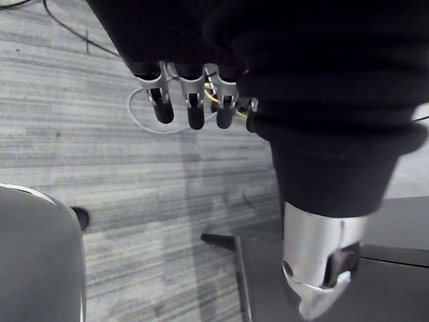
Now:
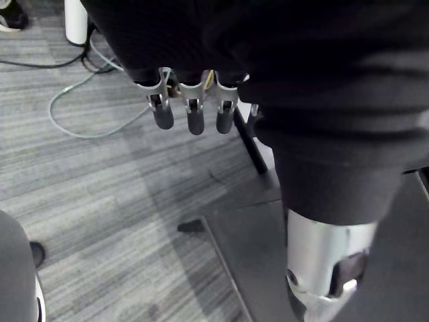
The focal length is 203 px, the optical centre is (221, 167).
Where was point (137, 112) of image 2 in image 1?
hidden
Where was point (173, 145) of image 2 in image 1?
[218, 158]
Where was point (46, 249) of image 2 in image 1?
[91, 218]
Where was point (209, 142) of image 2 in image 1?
[250, 164]
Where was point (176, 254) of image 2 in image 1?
[193, 260]
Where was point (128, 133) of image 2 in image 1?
[184, 137]
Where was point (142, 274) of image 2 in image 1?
[159, 268]
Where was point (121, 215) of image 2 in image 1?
[158, 208]
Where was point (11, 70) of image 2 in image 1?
[108, 57]
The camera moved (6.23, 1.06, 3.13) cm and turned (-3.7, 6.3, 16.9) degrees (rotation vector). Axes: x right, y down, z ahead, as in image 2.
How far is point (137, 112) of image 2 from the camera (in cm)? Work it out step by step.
In image 1: hidden, so can't triangulate
Depth by eye ≈ 69.7 cm
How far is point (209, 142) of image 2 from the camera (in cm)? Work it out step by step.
In image 1: (250, 164)
Lens distortion: small
With the camera's turn undone = (250, 164) rotated by (3.7, -6.3, -16.9) degrees = (224, 146)
Disparity in x = 224 - 209 = 15 px
Pixels from centre = 224 - 221 = 3 px
Depth = (focal length × move right - pixels from centre × move ahead) / disparity = (203 × 6.23 - 3 × 3.13) / 15 = (1264.69 - 9.39) / 15 = 1255.3 / 15 = 83.7 cm
